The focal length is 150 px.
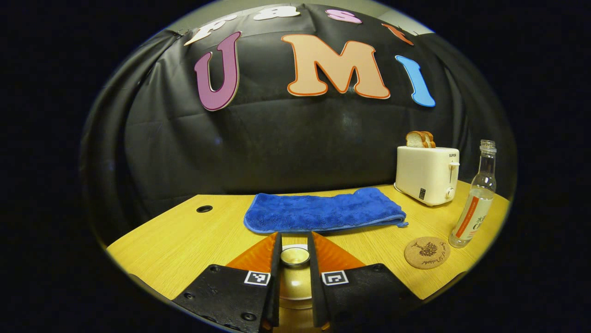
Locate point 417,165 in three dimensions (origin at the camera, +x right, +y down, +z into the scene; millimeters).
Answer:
(326, -11, 295)

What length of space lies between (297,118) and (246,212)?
0.324 metres

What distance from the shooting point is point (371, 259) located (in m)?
0.157

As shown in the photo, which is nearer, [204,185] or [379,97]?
[379,97]

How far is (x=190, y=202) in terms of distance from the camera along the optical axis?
436 mm

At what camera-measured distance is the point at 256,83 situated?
38.1 cm

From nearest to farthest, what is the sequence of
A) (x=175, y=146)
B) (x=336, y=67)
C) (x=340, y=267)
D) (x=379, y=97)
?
(x=340, y=267) → (x=336, y=67) → (x=379, y=97) → (x=175, y=146)

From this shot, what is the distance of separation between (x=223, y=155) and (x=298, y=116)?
0.958 ft

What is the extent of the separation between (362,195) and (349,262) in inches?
11.18

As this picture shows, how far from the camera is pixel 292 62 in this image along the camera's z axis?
0.348 metres

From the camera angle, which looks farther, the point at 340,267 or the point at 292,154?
the point at 292,154

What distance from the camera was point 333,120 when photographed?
0.411m

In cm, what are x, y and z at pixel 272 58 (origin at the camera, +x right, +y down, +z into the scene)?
(-7.4, -40.4, 34.8)

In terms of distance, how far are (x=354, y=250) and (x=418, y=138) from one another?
1.185 ft

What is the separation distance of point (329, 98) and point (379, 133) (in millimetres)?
203

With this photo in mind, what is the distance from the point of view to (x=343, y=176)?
0.469 metres

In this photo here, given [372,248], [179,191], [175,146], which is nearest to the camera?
[372,248]

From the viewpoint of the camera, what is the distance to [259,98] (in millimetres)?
400

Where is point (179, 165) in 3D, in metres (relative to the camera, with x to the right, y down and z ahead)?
(-0.462, -0.017, 0.456)

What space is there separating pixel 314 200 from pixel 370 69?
1.660ft

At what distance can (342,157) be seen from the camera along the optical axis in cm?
44.9

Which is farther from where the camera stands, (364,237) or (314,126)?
(314,126)

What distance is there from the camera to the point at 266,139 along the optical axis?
0.445 m
